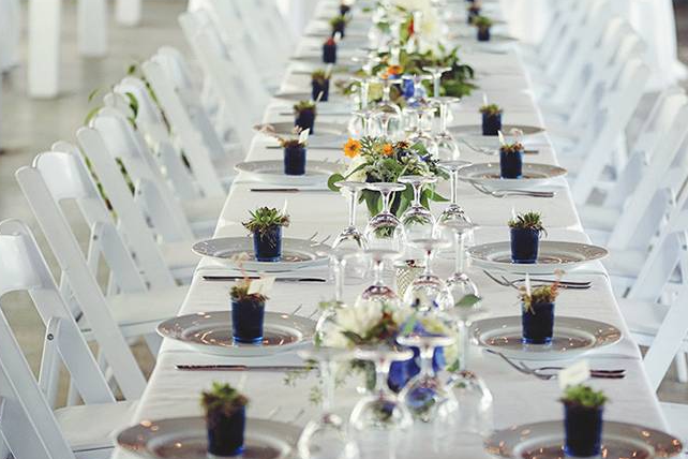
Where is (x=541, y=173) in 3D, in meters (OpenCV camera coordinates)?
(0.62, -0.18, 4.98)

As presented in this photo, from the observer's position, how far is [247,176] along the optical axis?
4.94 metres

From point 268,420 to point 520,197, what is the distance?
7.21 feet

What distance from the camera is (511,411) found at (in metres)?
2.80

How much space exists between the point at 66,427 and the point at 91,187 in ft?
3.71

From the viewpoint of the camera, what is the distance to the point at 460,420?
8.99ft

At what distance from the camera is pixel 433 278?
10.2ft

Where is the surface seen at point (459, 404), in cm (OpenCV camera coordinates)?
(21, 31, 284)

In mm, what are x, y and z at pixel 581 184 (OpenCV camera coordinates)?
(963, -180, 6426)

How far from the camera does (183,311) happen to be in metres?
3.44

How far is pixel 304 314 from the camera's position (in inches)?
134

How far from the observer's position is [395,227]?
12.2 feet

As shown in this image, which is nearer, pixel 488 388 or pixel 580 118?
pixel 488 388

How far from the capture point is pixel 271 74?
924 cm

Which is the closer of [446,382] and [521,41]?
[446,382]

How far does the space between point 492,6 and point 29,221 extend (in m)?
3.79

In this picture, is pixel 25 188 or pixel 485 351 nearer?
pixel 485 351

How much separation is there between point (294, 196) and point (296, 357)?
164 centimetres

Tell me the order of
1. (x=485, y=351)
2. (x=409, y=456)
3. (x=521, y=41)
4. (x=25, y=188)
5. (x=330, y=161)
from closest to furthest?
(x=409, y=456), (x=485, y=351), (x=25, y=188), (x=330, y=161), (x=521, y=41)

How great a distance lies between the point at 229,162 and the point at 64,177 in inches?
89.8

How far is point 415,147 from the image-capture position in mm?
4024

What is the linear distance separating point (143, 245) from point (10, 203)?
144 inches

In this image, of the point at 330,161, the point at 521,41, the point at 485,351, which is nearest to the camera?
the point at 485,351
